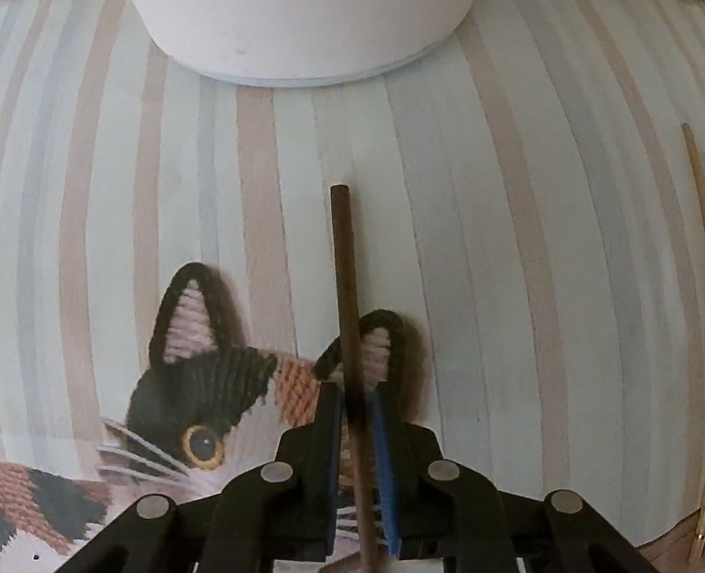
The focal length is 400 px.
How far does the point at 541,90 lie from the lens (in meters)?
0.143

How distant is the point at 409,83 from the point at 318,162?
0.162 feet

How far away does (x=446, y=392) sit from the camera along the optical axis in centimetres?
12.7

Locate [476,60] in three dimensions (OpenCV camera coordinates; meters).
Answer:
(0.052, -0.095, 0.143)

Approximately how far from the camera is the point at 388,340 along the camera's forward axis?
129 millimetres

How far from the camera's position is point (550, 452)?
126 millimetres

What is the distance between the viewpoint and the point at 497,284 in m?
0.132

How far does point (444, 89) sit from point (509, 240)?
0.212 ft

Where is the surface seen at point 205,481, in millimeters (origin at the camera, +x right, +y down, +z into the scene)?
(-51, 68, 121)

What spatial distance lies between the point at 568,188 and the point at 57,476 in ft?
0.784

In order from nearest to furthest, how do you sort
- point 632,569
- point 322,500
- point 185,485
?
point 632,569 < point 322,500 < point 185,485

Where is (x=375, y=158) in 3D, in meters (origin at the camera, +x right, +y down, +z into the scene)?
(0.008, -0.045, 0.136)

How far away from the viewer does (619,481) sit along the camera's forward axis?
125mm

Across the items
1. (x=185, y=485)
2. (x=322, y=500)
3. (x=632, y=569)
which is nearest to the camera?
(x=632, y=569)

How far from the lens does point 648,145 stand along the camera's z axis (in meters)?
0.142

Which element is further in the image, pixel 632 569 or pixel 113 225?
pixel 113 225

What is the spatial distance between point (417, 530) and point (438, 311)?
3.03 inches

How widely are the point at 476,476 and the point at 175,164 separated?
0.139 m

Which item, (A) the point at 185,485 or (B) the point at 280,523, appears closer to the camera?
(B) the point at 280,523

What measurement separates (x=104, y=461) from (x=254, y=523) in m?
0.099

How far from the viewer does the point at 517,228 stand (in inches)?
5.30

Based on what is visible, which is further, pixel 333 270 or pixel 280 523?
pixel 333 270

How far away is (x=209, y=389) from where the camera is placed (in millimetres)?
125
